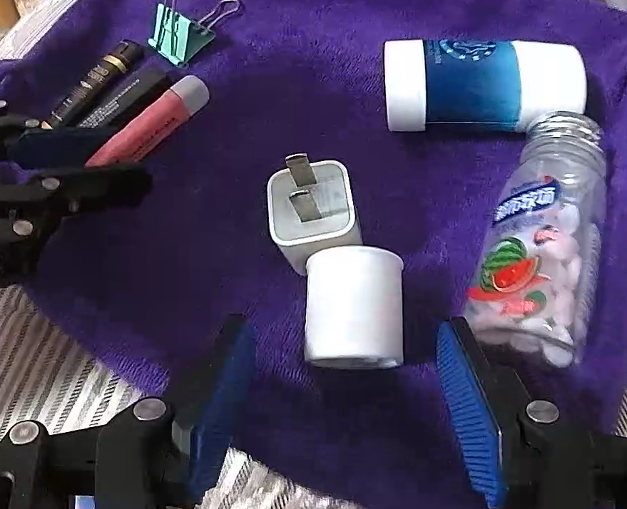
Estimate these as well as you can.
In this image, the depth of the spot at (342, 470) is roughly 0.122m.
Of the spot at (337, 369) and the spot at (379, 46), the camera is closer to the spot at (337, 369).
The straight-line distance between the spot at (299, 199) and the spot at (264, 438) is 0.075m.
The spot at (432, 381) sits 0.131m from the camera.
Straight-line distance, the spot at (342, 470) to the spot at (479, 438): 0.059m.
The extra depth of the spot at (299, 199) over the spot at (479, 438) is 0.054m.
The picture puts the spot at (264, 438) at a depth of 0.129m.
